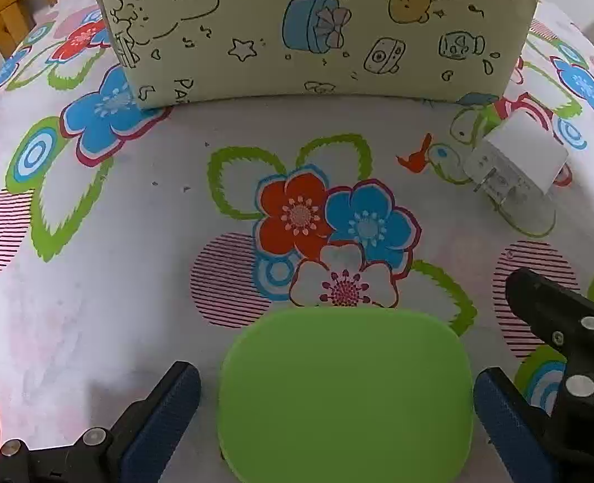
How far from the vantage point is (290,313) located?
0.118 m

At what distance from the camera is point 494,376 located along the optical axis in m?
0.087

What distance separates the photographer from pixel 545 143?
0.132 m

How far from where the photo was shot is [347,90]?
0.165 meters

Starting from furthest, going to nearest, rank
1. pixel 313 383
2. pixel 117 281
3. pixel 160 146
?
pixel 160 146 → pixel 117 281 → pixel 313 383

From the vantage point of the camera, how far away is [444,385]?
0.343 feet

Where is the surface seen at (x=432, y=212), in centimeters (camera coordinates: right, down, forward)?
(5.9, -1.4, 14.2)

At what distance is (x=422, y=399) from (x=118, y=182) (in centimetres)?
16.4

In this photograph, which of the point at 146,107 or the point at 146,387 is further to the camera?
the point at 146,107

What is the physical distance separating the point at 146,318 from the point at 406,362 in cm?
10.0

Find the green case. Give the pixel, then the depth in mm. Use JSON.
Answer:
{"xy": [345, 412], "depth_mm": 102}

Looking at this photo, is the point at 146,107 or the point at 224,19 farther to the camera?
the point at 146,107

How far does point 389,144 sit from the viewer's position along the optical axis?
6.20 inches

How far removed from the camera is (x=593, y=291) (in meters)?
0.124

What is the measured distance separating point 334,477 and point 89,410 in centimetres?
10.0

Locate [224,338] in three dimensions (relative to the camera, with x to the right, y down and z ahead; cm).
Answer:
(-2.7, 3.5, 12.1)

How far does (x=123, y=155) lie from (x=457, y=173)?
0.169m

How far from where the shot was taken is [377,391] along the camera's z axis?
105 millimetres
